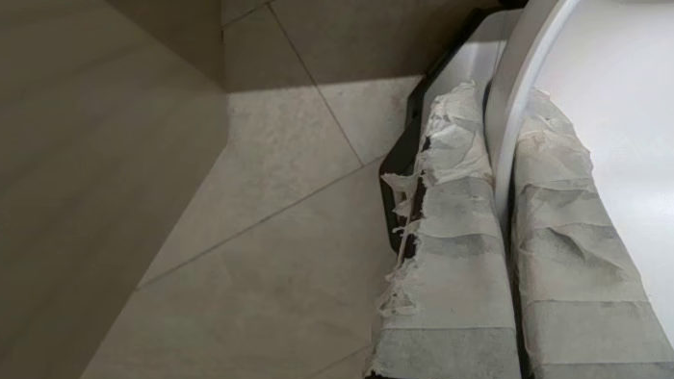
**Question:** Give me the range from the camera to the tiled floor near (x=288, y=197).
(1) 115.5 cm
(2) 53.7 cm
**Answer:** 1

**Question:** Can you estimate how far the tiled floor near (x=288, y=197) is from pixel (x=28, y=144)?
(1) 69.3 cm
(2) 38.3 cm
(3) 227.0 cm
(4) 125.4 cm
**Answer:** 1

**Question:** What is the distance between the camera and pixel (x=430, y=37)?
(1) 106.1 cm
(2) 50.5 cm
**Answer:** 1

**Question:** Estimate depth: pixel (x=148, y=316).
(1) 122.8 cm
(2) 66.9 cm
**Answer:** 1

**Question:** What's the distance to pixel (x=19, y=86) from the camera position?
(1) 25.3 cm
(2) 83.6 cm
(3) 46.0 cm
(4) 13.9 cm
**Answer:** 3

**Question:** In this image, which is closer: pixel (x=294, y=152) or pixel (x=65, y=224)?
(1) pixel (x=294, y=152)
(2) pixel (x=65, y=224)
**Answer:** 2

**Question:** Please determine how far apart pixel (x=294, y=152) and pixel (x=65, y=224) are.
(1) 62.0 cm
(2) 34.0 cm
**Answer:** 1

